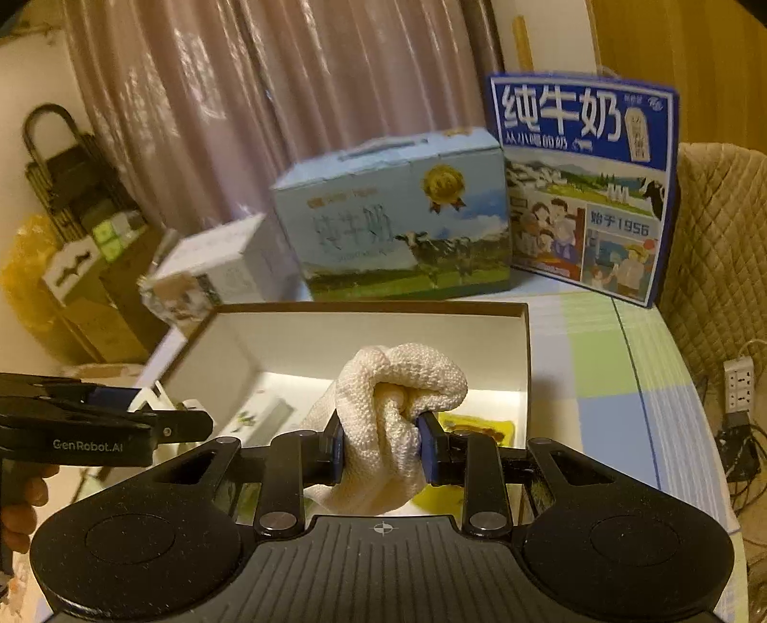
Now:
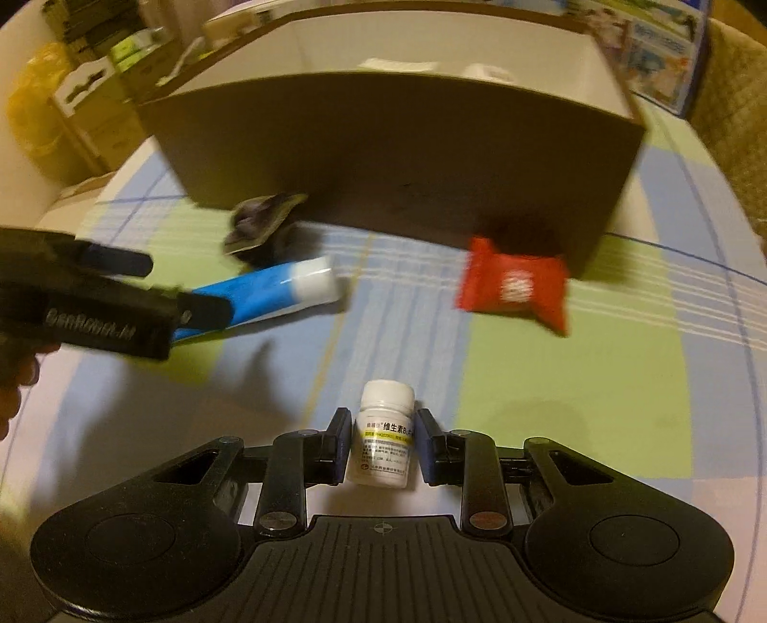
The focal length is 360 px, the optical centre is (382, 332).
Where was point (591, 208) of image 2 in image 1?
out of view
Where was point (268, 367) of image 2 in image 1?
out of view
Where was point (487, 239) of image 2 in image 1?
out of view
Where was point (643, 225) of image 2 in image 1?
hidden
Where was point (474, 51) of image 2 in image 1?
hidden
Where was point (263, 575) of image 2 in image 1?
on the gripper
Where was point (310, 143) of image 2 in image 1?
hidden
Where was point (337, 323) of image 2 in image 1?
out of view
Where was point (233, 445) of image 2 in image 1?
on the gripper
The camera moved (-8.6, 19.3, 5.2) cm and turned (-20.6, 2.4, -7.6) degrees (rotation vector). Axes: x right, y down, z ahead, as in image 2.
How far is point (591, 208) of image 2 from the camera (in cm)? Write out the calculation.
Same point in image 1: out of view, so can't triangulate
Estimated depth ≈ 15.8 cm
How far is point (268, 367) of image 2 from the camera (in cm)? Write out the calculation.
Same point in image 1: out of view, so can't triangulate
Estimated depth ≈ 20.3 cm
